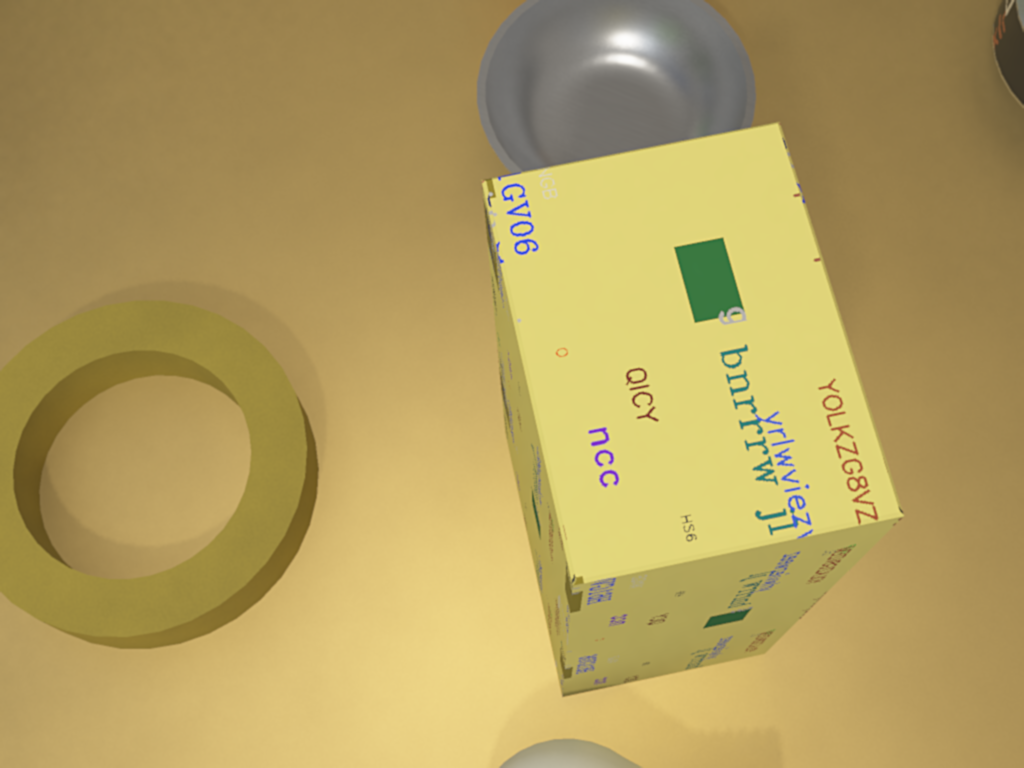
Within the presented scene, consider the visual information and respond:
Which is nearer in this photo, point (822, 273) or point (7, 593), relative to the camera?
point (822, 273)

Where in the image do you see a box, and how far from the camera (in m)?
[678, 404], 0.268 m

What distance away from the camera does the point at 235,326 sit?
17.46 inches

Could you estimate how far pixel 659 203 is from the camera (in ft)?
0.93

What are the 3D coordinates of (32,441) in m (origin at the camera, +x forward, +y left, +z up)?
(0.442, 0.157, -0.019)

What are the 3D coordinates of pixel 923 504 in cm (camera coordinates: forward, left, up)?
(44.2, -13.5, -4.0)

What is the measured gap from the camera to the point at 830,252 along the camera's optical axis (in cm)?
47.4

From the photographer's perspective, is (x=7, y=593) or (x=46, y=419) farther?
(x=46, y=419)

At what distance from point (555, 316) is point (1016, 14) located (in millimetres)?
283

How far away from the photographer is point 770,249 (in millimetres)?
279

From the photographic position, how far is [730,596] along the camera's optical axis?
0.31 m

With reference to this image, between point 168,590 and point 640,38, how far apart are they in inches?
10.12

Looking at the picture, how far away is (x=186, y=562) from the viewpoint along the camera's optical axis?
41.7 cm

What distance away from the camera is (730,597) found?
0.31 metres

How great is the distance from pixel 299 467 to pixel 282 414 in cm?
1.9

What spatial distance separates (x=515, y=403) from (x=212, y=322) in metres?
0.15

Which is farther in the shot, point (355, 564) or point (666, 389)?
point (355, 564)

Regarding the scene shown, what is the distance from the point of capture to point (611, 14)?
1.613 ft
